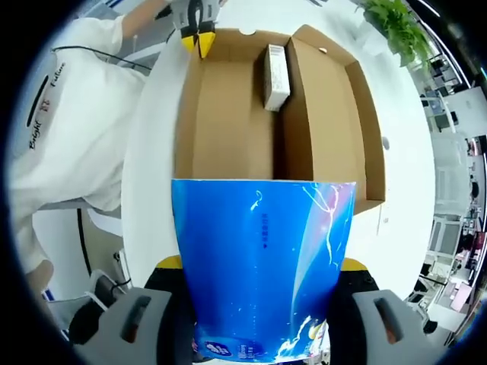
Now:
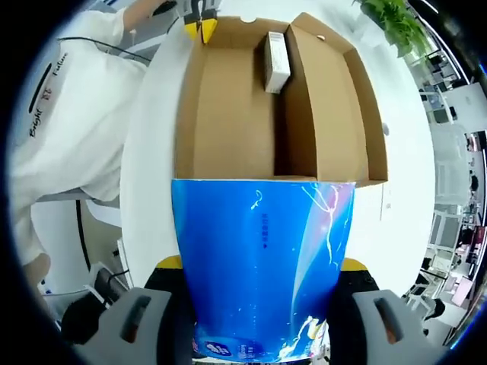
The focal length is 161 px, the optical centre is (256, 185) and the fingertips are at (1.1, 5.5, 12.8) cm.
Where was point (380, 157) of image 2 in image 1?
[378, 175]
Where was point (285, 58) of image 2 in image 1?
[285, 73]
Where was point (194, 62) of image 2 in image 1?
[191, 76]
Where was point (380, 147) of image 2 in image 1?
[379, 162]
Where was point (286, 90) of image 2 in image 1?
[285, 108]
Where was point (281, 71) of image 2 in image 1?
[281, 91]
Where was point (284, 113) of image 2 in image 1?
[283, 132]
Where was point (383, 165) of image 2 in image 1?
[381, 184]
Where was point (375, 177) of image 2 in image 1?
[373, 197]
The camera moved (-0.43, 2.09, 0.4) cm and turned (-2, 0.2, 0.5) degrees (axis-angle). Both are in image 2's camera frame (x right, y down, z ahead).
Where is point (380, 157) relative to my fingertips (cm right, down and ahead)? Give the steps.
In image 1: (378, 175)
Lens distortion: too large to triangulate
Depth by eye ≈ 21.6 cm
Right of the camera ≈ 21.6 cm
Down from the camera ≈ -4.8 cm
Offset = (right, down, depth) − fingertips = (21.6, -4.8, 21.6) − (1.1, 5.5, 12.8) = (20.5, -10.3, 8.8) cm
Between the fingers? no
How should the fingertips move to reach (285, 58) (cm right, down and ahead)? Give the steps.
In image 1: (285, 73)
Lens distortion: too large to triangulate
Depth by eye ≈ 19.3 cm
Right of the camera ≈ 4.7 cm
Down from the camera ≈ -20.3 cm
Offset = (right, down, depth) − fingertips = (4.7, -20.3, 19.3) − (1.1, 5.5, 12.8) = (3.6, -25.8, 6.5) cm
Between the fingers? no
